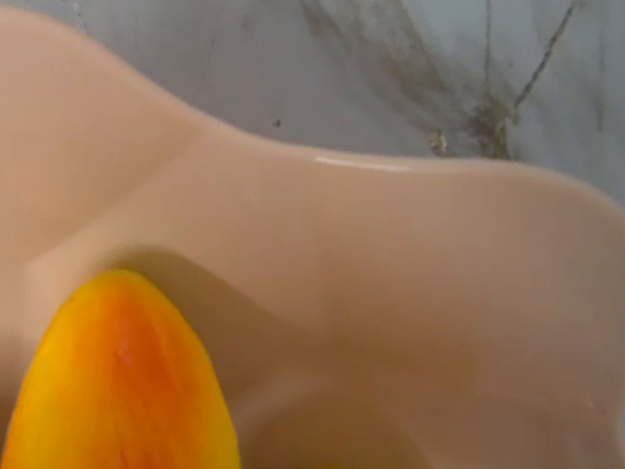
Let me know the depth of the spot at pixel column 52, row 11. Report lengths in cm. A rough figure will do. -> 13
Give the pixel coordinates of a mango. It may not be in the frame, in which case answer "missing". -> column 121, row 433
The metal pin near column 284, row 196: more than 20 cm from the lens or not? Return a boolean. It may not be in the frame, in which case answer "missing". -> missing
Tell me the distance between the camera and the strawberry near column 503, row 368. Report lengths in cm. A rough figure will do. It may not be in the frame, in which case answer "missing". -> missing
